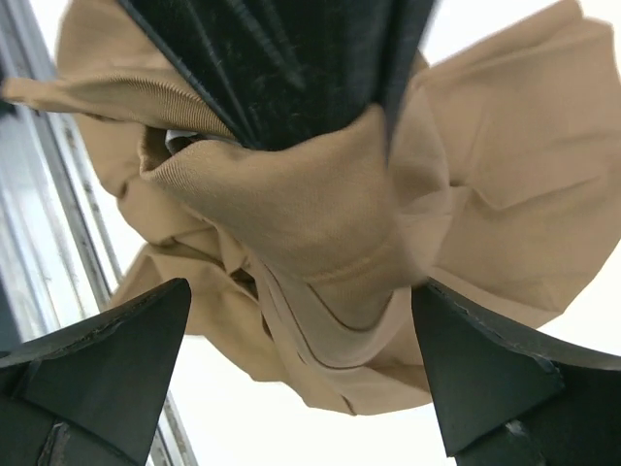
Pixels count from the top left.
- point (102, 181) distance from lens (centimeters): 34.6
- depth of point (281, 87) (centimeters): 7.6
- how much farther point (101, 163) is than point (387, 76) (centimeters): 27.8
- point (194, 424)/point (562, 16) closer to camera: point (562, 16)
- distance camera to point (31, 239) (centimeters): 38.3
